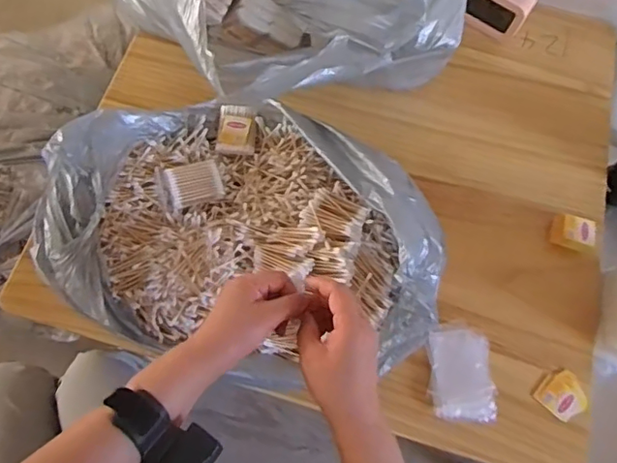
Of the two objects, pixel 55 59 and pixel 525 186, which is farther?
pixel 55 59

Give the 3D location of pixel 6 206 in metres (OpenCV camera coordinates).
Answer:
(-0.589, -0.048, 1.021)

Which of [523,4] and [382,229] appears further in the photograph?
[523,4]

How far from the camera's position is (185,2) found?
0.62m

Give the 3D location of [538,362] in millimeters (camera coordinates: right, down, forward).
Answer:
(303, 174, 744)

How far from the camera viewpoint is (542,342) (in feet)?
2.50

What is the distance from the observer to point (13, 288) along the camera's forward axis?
0.71 meters

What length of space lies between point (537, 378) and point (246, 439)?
65.2cm

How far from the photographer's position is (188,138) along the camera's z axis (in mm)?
774

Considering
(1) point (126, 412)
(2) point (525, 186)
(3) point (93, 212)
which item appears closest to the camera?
(1) point (126, 412)

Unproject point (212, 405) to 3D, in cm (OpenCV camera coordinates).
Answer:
(-21.5, 38.9, 120.4)

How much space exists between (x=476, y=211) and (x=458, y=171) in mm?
69

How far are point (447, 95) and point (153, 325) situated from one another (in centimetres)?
60.1

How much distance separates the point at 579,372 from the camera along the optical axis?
29.26 inches

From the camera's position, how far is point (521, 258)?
79.9cm

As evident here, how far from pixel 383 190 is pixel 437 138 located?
0.28m

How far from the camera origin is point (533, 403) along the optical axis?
0.72 meters

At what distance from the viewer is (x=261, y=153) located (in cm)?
78.4

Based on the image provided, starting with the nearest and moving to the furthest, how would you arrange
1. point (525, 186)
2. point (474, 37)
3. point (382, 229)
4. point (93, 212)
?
point (93, 212) < point (382, 229) < point (525, 186) < point (474, 37)

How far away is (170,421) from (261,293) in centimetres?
13.9

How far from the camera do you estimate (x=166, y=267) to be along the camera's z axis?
686 mm

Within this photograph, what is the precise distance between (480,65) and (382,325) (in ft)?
1.71

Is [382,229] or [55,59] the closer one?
[382,229]
